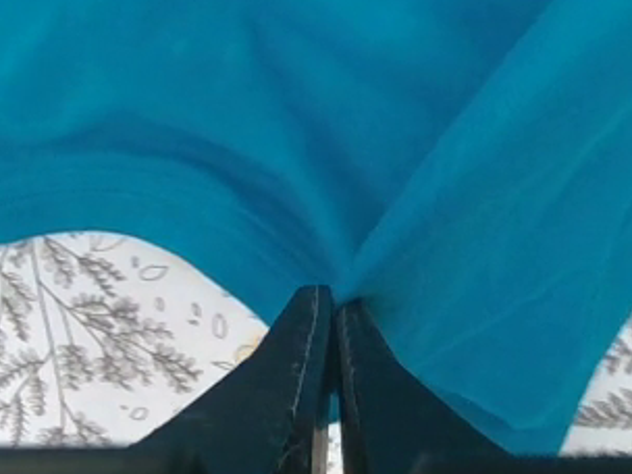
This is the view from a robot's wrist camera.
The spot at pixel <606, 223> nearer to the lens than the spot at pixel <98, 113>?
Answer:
Yes.
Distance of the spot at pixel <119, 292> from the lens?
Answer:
Looking through the camera, the spot at pixel <119, 292> is about 273 mm away.
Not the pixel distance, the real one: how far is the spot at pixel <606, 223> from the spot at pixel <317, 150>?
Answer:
The direct distance between the spot at pixel <606, 223> and the spot at pixel <317, 150> works out to 80 mm.
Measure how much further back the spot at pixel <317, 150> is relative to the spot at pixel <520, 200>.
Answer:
Taking the spot at pixel <520, 200> as the reference, the spot at pixel <317, 150> is farther away by 49 mm.
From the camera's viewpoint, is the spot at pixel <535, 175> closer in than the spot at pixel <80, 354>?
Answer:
Yes.
